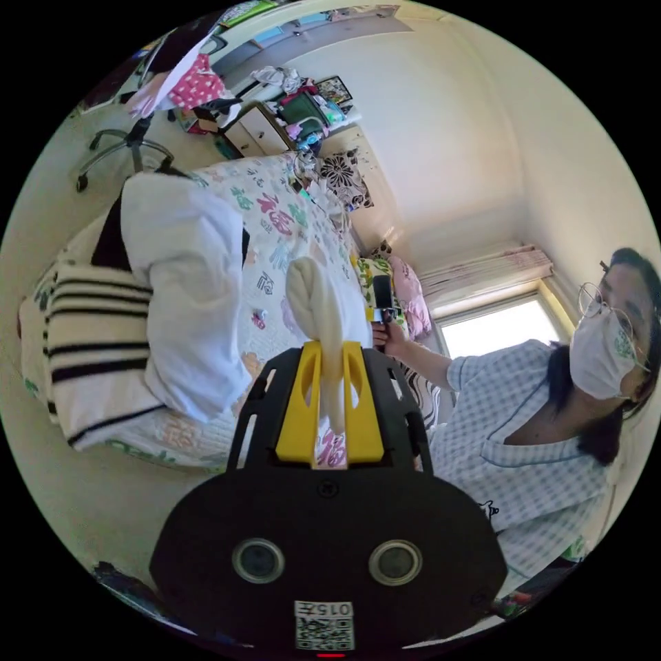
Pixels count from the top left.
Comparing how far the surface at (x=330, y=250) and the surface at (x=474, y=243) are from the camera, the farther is the surface at (x=474, y=243).
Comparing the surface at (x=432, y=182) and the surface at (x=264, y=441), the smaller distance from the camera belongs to the surface at (x=264, y=441).
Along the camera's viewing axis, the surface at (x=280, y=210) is 0.76 metres out.
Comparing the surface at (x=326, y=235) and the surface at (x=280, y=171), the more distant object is the surface at (x=326, y=235).
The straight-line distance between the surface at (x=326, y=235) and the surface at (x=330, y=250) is 0.14 metres.
